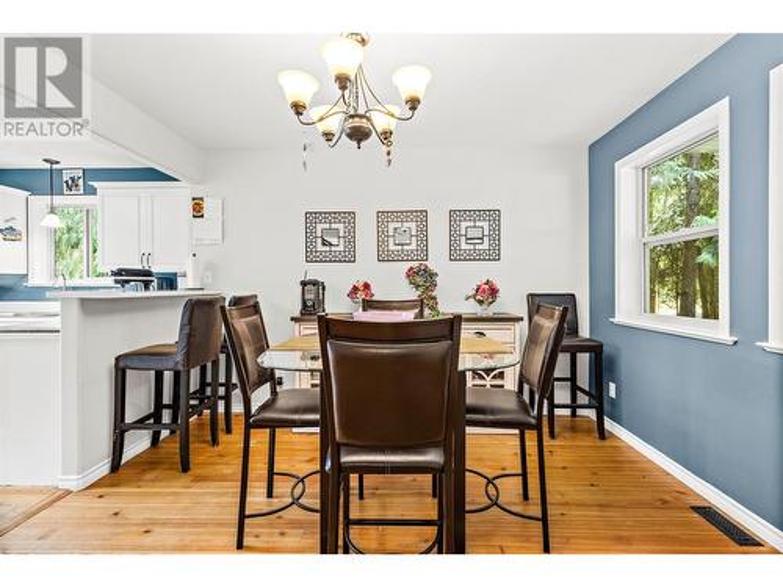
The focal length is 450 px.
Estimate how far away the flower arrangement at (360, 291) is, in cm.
391.4
